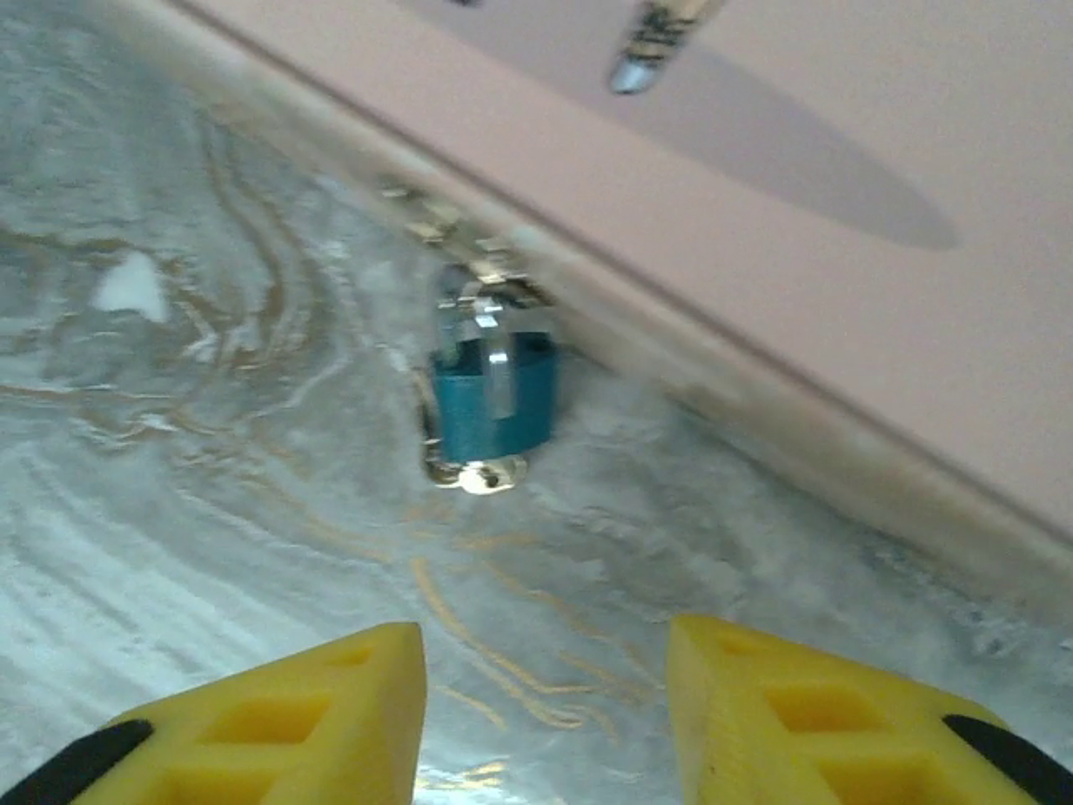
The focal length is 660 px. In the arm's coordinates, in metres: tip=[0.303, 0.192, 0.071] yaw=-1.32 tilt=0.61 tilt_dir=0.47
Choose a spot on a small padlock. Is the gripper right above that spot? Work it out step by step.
Small padlock: at (495, 394)
Where the gripper would land: (583, 596)
Error right in the image ≈ -0.013 m
Error up in the image ≈ 0.042 m
Image right, in the arm's axes = (cos(yaw), sin(yaw)) = (cos(-1.32), sin(-1.32)) = (0.248, -0.969)
Image up, in the arm's axes = (-sin(yaw), cos(yaw)) = (0.969, 0.248)
Move = error right × image right + error up × image up = -0.013 × (0.248, -0.969) + 0.042 × (0.969, 0.248) = (0.037, 0.023) m
Target = tip + move = (0.303, 0.192) + (0.037, 0.023) = (0.340, 0.215) m
Length of the move = √(0.037² + 0.023²) = 0.044 m
Lined up (within 0.02 m)? 0.044 ≥ 0.02, so no
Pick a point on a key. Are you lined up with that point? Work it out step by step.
Key: at (478, 475)
Where the gripper would land: (583, 596)
Error right in the image ≈ -0.024 m
Error up in the image ≈ 0.028 m
Image right, in the arm's axes = (cos(yaw), sin(yaw)) = (cos(-1.32), sin(-1.32)) = (0.248, -0.969)
Image up, in the arm's axes = (-sin(yaw), cos(yaw)) = (0.969, 0.248)
Move = error right × image right + error up × image up = -0.024 × (0.248, -0.969) + 0.028 × (0.969, 0.248) = (0.021, 0.030) m
Target = tip + move = (0.303, 0.192) + (0.021, 0.030) = (0.324, 0.222) m
Length of the move = √(0.021² + 0.030²) = 0.037 m
Lined up (within 0.02 m)? 0.037 ≥ 0.02, so no
